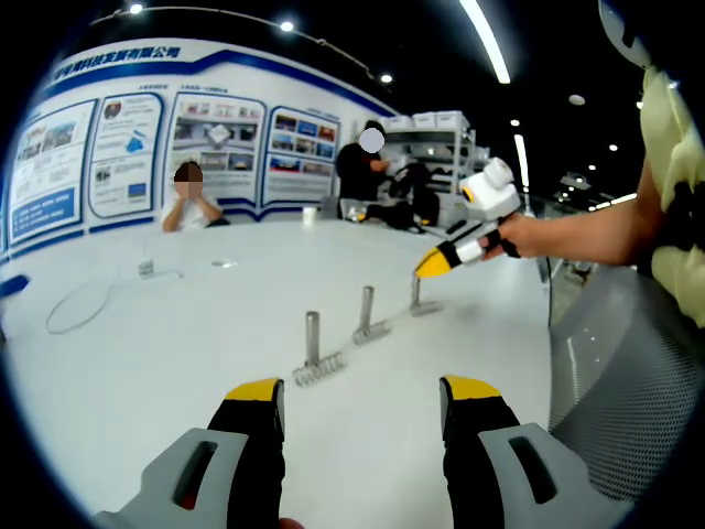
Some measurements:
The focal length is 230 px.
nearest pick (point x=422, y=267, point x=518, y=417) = point x=518, y=417
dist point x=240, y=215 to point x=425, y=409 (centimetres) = 232.7
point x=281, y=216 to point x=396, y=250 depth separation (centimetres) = 166.9
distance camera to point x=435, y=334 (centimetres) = 28.0
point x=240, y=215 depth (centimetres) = 204.3
